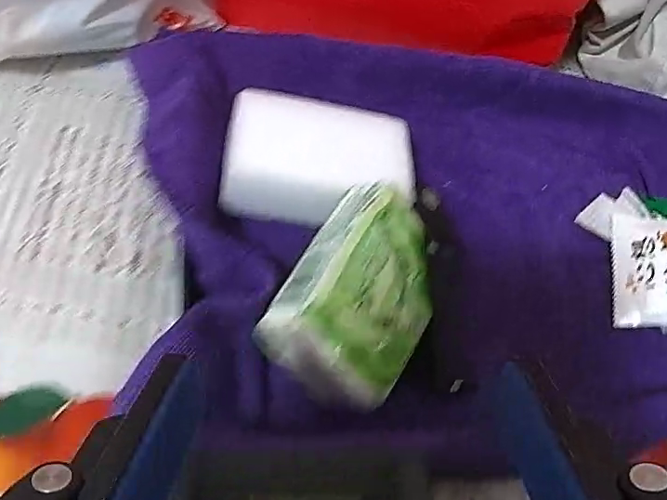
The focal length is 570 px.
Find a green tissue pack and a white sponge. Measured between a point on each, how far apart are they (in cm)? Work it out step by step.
Green tissue pack: pixel (351, 298), depth ≈ 19.2 cm
White sponge: pixel (314, 168), depth ≈ 23.5 cm
Offset across the image ≈ 5.0 cm
Depth offset = 23.5 − 19.2 = 4.3 cm
Straight-line distance = √(offset across the image² + depth offset²) = √(5.0² + 4.3²) = 6.6 cm
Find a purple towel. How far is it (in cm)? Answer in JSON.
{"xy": [509, 168], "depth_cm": 31.5}
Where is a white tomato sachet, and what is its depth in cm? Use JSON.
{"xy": [658, 280], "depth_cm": 27.3}
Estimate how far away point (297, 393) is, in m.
0.207
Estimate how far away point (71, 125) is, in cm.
26.0
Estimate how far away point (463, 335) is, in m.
0.239
